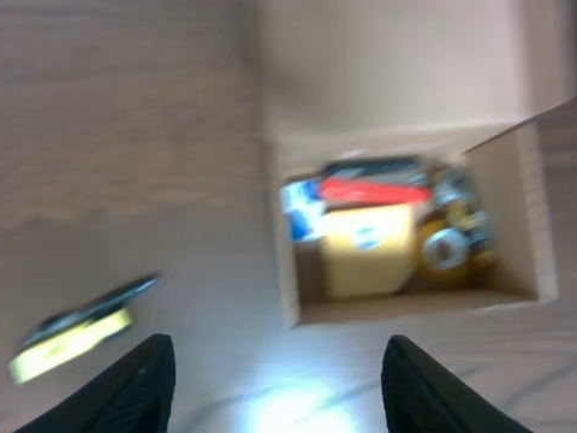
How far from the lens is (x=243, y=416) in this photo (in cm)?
36.8

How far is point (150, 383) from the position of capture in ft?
0.27

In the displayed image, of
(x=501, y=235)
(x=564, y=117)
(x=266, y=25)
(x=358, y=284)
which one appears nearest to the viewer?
(x=266, y=25)

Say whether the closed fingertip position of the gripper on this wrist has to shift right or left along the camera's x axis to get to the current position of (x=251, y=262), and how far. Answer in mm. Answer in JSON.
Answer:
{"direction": "left", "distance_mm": 32}

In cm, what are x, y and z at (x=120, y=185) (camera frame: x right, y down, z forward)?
(-16.5, -3.0, 37.9)

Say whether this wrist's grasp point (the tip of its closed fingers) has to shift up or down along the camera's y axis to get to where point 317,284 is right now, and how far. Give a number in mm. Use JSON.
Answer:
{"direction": "down", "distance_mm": 31}

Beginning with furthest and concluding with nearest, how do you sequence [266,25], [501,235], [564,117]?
[564,117]
[501,235]
[266,25]

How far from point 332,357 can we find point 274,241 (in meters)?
0.12

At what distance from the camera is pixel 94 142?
38.1 centimetres

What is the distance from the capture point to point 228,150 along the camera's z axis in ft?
1.26

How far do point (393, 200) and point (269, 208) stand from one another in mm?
117

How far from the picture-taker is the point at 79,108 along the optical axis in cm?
38.3

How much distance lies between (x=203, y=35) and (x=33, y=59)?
176mm

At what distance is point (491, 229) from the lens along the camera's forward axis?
0.34 meters

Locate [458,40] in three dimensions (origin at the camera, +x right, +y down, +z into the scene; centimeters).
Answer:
(12.6, -13.1, 29.3)

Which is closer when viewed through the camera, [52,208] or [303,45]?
[303,45]

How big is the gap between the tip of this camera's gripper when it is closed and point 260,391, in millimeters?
306

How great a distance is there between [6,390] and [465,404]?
44.7cm

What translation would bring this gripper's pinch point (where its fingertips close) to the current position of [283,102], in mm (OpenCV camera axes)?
(0, -116, 189)

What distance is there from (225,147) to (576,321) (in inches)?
14.94

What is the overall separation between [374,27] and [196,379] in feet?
1.12

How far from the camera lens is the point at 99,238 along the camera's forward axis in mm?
375

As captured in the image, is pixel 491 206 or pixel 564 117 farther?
pixel 564 117

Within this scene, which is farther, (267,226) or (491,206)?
(267,226)

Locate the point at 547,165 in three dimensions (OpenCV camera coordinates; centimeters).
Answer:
(25.6, -5.1, 39.1)

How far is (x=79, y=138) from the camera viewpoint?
1.250 ft

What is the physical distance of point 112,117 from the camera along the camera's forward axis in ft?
1.26
